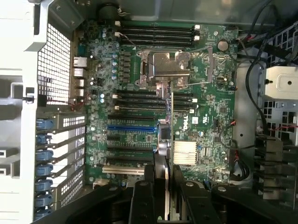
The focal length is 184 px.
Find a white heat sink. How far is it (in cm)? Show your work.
Location: (186, 153)
Edge pixels: (185, 164), (185, 141)
Size in the image = 164 − 141 = 23 px
Actual size ≈ 4.4 cm
Distance = focal length × actual size / size in the image = 184 × 4.4 / 23 = 35.2 cm
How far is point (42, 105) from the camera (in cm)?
22.4
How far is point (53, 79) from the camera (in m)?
0.262
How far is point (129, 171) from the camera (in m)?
0.349
